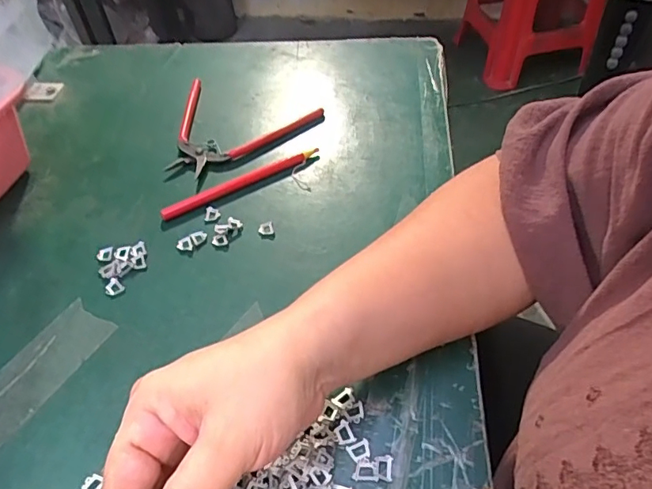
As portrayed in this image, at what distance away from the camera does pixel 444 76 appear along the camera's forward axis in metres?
0.50

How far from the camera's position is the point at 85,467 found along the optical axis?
281 millimetres

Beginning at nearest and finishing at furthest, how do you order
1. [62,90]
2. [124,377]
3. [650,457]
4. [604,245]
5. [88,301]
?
[650,457], [604,245], [124,377], [88,301], [62,90]

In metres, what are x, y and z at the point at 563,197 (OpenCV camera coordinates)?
(0.126, -0.025, 0.266)

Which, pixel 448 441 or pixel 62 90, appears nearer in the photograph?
pixel 448 441

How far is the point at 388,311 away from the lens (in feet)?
0.82

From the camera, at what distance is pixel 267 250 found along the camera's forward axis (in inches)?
14.63

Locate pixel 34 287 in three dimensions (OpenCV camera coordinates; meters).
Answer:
(-0.212, 0.031, 0.364)

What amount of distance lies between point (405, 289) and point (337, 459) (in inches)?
3.98

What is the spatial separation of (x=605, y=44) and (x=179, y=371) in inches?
28.46

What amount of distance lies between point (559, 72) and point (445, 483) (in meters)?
1.92

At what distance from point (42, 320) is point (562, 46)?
6.134 feet

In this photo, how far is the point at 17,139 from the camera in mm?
413

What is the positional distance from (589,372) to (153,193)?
1.114 ft

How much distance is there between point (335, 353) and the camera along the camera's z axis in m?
0.23

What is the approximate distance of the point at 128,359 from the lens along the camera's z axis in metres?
0.32

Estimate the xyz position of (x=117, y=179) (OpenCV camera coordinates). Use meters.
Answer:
(-0.178, -0.056, 0.429)

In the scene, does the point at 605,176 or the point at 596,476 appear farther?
the point at 605,176

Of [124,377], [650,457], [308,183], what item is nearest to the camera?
[650,457]

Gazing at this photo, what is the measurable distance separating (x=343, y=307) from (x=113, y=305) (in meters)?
0.19

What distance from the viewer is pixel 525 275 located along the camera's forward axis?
0.940 ft

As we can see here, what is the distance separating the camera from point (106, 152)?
17.81 inches

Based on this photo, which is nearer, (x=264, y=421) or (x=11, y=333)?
(x=264, y=421)
